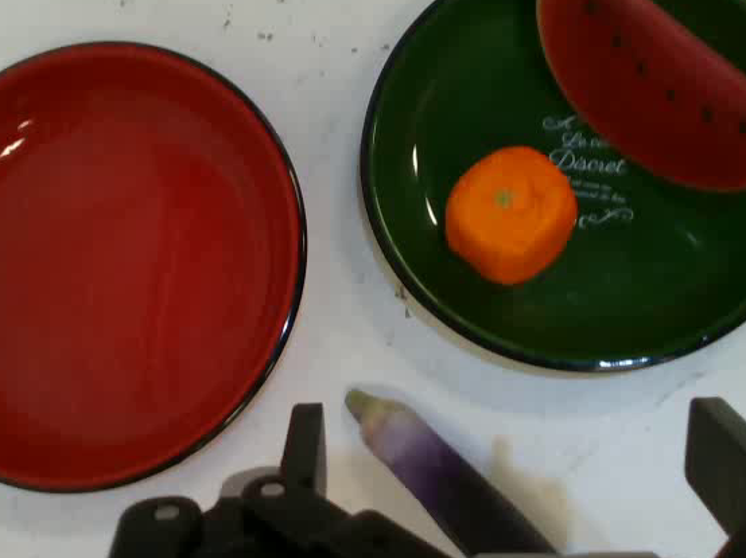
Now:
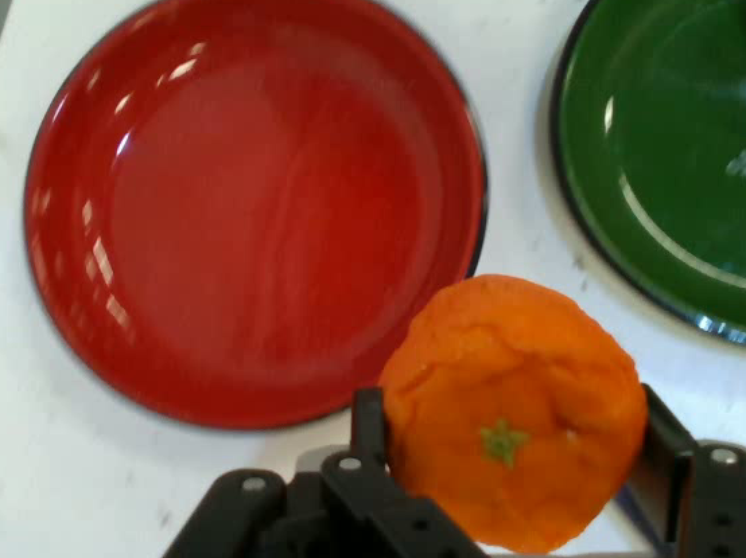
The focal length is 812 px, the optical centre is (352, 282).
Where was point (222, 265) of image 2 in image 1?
[69, 328]
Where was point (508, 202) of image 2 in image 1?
[335, 242]
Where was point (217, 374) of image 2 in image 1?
[69, 436]
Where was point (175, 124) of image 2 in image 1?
[16, 196]
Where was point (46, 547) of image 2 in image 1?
out of view
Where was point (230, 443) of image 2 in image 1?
[87, 503]
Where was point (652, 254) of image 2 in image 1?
[465, 279]
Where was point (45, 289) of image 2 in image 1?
out of view
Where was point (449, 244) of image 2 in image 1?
[278, 287]
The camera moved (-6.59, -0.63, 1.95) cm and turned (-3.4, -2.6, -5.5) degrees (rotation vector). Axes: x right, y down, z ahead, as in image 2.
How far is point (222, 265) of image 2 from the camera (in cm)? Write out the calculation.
Same point in image 1: (69, 328)
Lens distortion: small
Corrected for the turn = (69, 328) rotated by (3.4, 2.6, 5.5) degrees = (109, 254)
Shift in x = 109 - 222 = -113 px
Pixels from centre = 109 - 352 = -243 px
Depth = (focal length × move right - pixels from centre × move ahead) / shift = (812 × (-6.59) - (-243) × 1.95) / (-113) = (-5351.08 - (-473.85)) / (-113) = -4877.23 / (-113) = 43.2 cm
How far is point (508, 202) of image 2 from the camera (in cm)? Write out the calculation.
Same point in image 1: (335, 242)
Lens distortion: small
Corrected for the turn = (335, 242) rotated by (3.4, 2.6, 5.5) degrees = (378, 194)
Shift in x = 378 - 508 = -130 px
Pixels from centre = 378 - 352 = 26 px
Depth = (focal length × move right - pixels from centre × move ahead) / shift = (812 × (-6.59) - 26 × 1.95) / (-130) = (-5351.08 - 50.7) / (-130) = -5401.78 / (-130) = 41.6 cm
